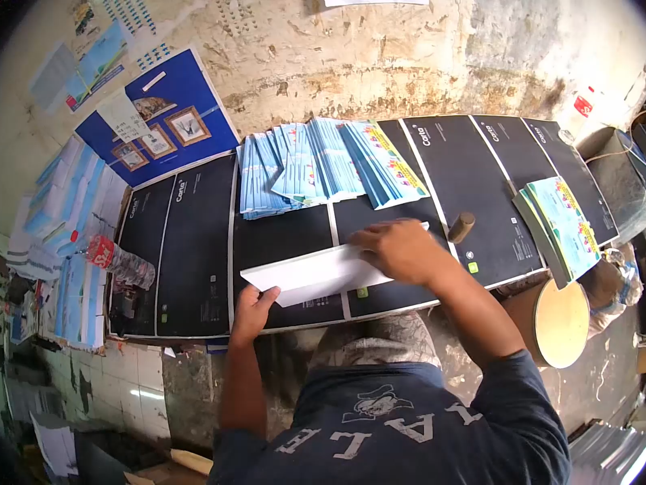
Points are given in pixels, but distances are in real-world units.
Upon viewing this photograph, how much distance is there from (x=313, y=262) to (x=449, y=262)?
0.673 feet

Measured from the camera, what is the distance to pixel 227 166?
791mm

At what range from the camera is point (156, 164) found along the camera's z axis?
790 mm

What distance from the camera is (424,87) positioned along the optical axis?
646 millimetres

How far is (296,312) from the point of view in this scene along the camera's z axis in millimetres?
567

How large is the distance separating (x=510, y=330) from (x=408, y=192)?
0.416m

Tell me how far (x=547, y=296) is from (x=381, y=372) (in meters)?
0.739

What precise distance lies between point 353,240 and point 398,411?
0.251 meters

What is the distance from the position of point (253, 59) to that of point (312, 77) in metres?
0.180

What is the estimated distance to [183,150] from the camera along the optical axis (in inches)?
30.29

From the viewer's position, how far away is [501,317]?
0.873ft

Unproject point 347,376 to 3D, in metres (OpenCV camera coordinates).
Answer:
(0.052, 0.289, 0.483)

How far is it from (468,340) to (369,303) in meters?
0.288

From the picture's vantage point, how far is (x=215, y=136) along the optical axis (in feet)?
2.449

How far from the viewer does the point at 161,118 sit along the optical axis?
2.008 ft

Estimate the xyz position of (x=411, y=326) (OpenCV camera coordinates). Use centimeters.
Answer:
(21.1, 20.1, 54.4)

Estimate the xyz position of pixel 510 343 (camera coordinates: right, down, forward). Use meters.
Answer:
(0.253, 0.136, 0.245)

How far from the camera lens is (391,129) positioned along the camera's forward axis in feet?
2.418
